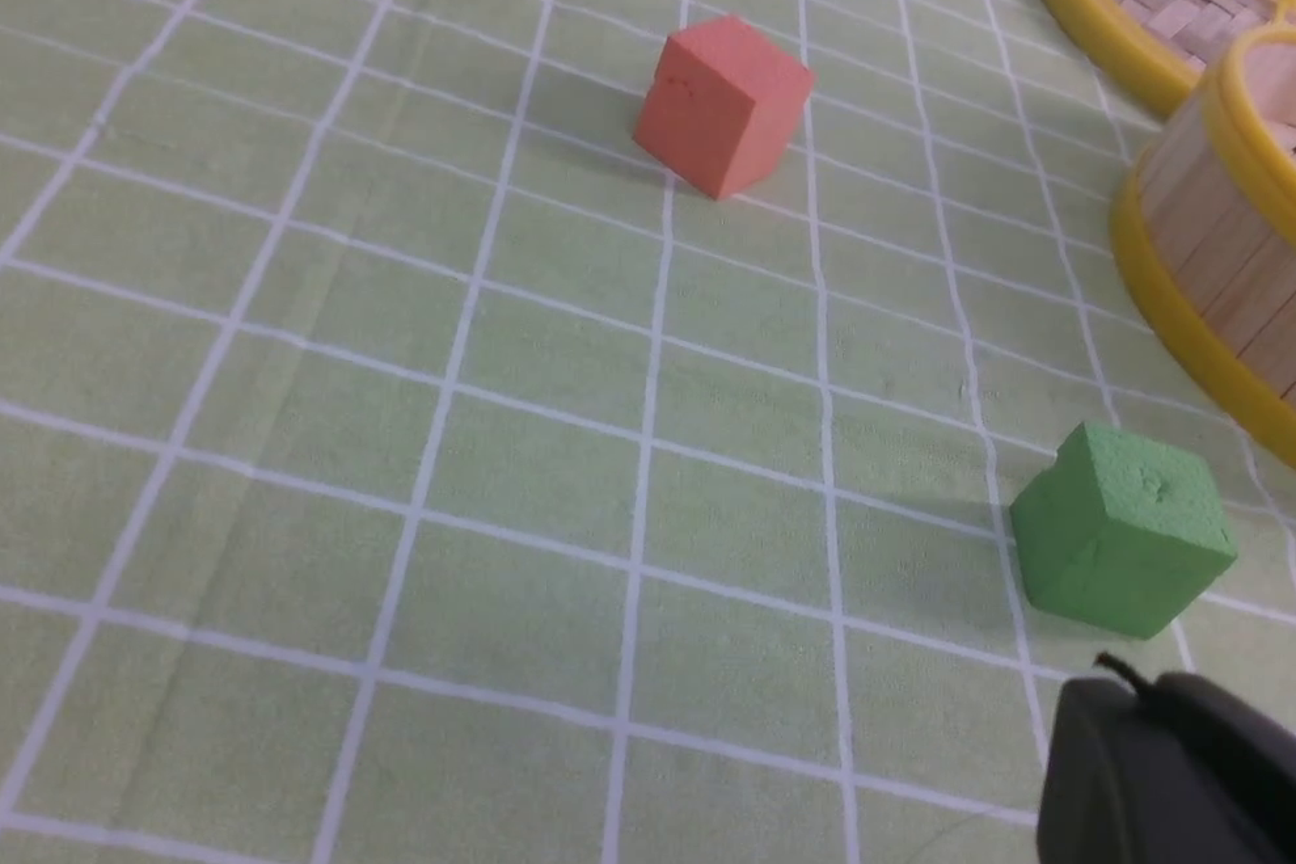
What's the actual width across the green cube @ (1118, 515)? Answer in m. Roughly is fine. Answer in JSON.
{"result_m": 0.05}

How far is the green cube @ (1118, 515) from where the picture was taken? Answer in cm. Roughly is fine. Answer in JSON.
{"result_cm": 27}

